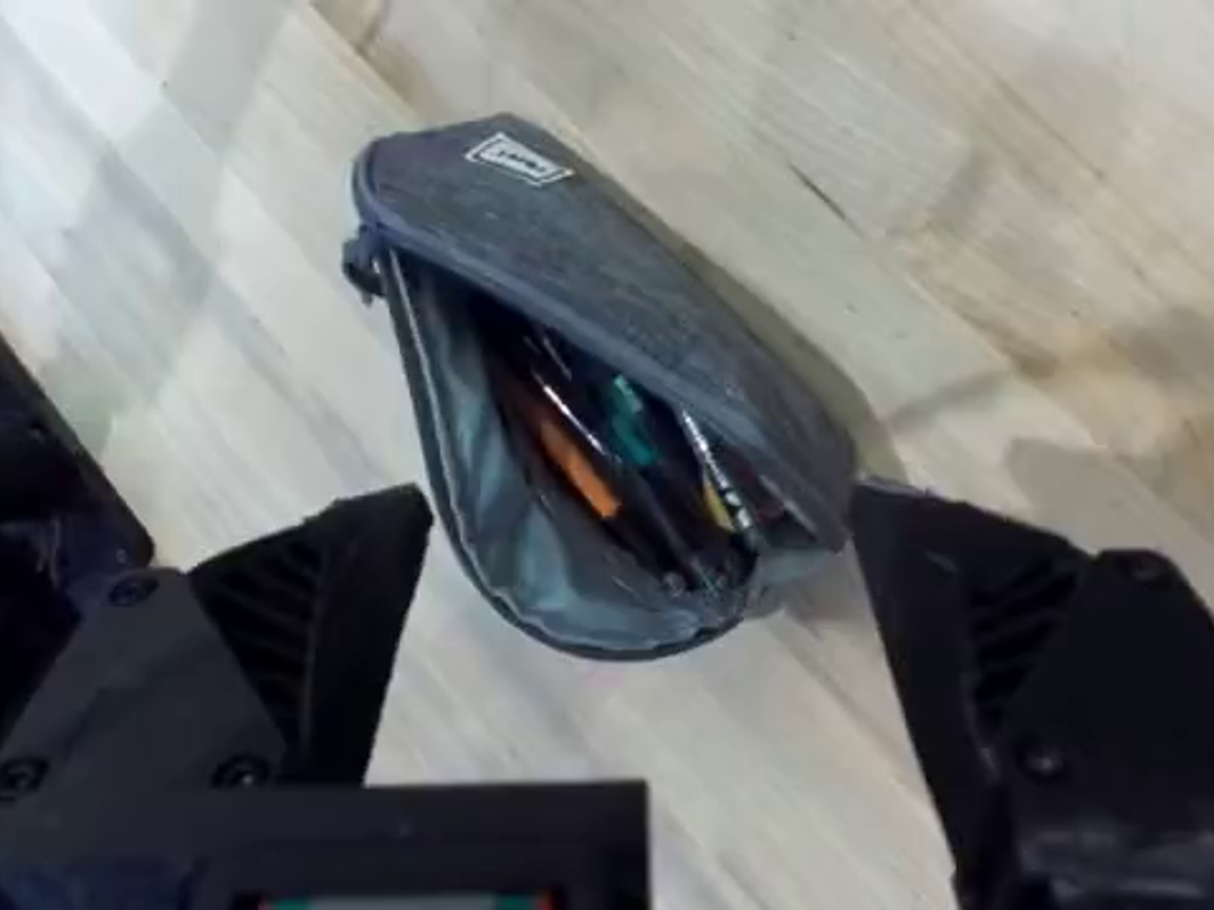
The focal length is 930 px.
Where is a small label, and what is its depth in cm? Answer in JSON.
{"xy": [502, 152], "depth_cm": 34.8}
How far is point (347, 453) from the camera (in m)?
0.45
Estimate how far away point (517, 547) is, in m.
0.33
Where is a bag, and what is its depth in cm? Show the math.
Location: (502, 228)
Endpoints: (355, 187), (755, 606)
Size in pixels = √((755 − 355)² + (606 − 187)²) = 579 px
Real size ≈ 20.3 cm
Distance = focal length × real size ÷ size in pixels = 930 × 20.3 ÷ 579 = 32.6 cm
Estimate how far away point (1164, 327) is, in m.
0.30
